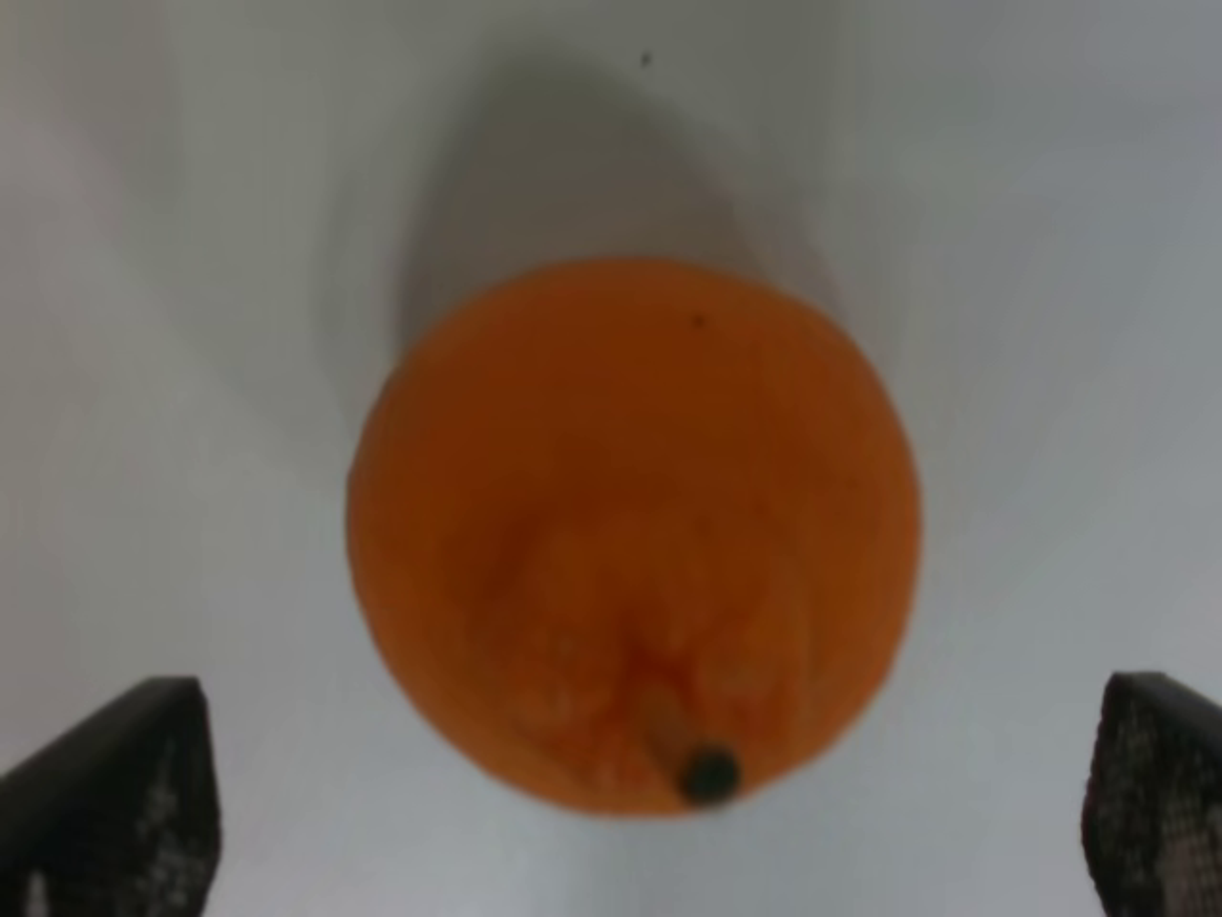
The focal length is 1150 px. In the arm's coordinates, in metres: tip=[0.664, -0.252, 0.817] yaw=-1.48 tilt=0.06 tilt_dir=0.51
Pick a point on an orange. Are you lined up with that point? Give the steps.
Orange: pixel (629, 516)
Going straight down, the gripper lands at: (650, 711)
Offset right in the image ≈ -0.002 m
Offset up in the image ≈ 0.017 m
Image right, in the arm's axes = (cos(yaw), sin(yaw)) = (cos(-1.48), sin(-1.48)) = (0.091, -0.996)
Image up, in the arm's axes = (-sin(yaw), cos(yaw)) = (0.996, 0.091)
Move = offset right * image right + offset up * image up = -0.002 * (0.091, -0.996) + 0.017 * (0.996, 0.091) = (0.017, 0.004) m
Target = tip + move = (0.664, -0.252) + (0.017, 0.004) = (0.681, -0.248) m
Distance to move = sqrt(0.017^2 + 0.004^2) = 0.017 m
Lined up (within 0.02 m)? 0.017 < 0.02, so yes
